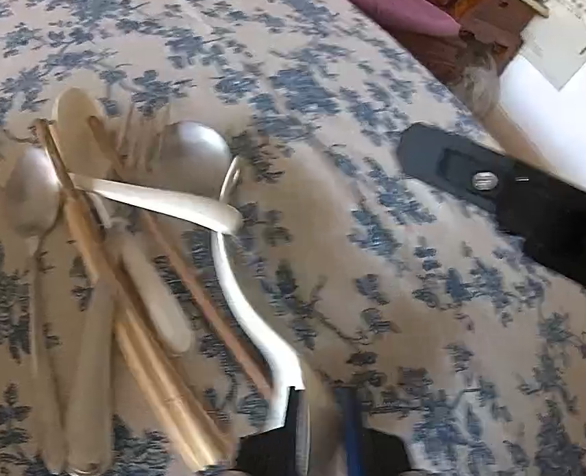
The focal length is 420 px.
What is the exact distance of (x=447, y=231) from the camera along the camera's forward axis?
26.6cm

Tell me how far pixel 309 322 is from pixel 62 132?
156 millimetres

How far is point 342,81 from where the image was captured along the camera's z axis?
1.124 ft

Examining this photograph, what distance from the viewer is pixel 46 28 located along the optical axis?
266mm

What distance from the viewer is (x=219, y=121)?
0.835 ft

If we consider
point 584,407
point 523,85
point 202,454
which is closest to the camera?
point 202,454

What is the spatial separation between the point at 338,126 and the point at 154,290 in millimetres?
187

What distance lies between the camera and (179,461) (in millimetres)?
134

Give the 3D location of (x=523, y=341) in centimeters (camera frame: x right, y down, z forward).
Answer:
(14.5, 6.2, 23.1)

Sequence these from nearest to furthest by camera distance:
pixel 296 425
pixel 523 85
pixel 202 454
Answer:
pixel 296 425, pixel 202 454, pixel 523 85

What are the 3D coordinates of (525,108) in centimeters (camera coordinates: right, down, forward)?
(95.7, -58.0, 152.7)

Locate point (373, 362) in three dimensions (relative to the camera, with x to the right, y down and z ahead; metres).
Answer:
(0.037, 0.057, 0.187)

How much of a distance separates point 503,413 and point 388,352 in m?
0.08

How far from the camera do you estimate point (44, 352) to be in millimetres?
140

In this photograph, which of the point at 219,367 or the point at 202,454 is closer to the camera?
the point at 202,454

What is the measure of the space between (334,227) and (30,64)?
239 mm

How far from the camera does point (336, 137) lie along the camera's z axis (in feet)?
0.94

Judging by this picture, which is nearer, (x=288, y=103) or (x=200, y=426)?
(x=200, y=426)

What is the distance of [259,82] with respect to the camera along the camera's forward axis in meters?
0.30

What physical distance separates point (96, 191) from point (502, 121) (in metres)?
1.81

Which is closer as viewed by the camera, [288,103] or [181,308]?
[181,308]

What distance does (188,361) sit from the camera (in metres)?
0.16

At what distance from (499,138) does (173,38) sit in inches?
66.43
